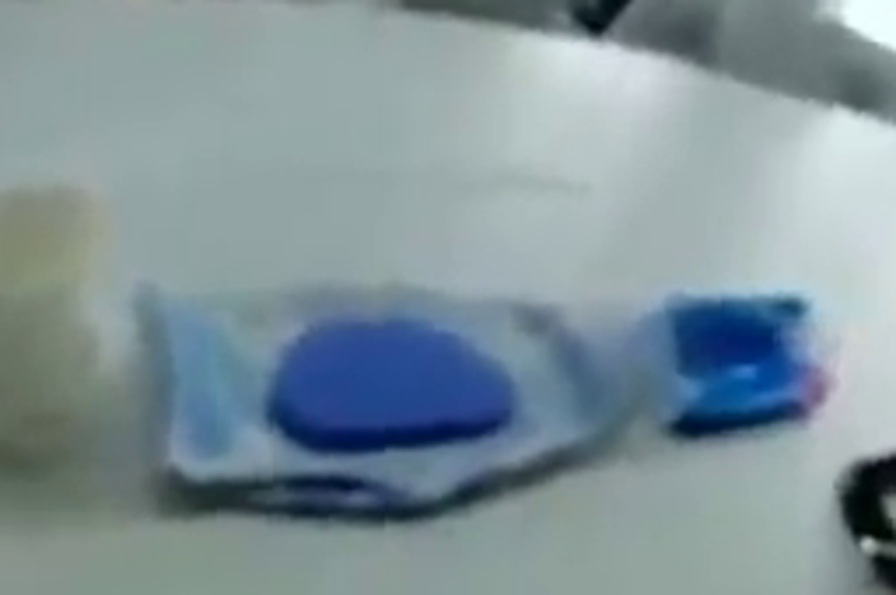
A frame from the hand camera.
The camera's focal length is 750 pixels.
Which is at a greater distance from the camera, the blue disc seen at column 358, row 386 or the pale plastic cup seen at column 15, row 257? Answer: blue disc
